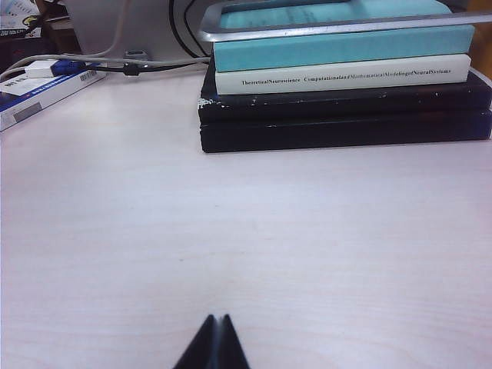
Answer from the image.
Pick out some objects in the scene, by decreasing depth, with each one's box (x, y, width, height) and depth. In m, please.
- black cable: [0, 0, 60, 39], 0.606 m
- white cable: [76, 0, 56, 58], 0.558 m
- white cable: [8, 55, 202, 14], 0.554 m
- black cable: [85, 64, 106, 11], 0.532 m
- white power adapter: [25, 60, 33, 18], 0.511 m
- white book: [0, 71, 106, 61], 0.464 m
- silver metal tray: [199, 0, 293, 42], 0.364 m
- black book: [201, 109, 291, 43], 0.359 m
- white book: [215, 54, 255, 41], 0.348 m
- teal book: [214, 0, 260, 72], 0.346 m
- black book: [198, 58, 294, 65], 0.340 m

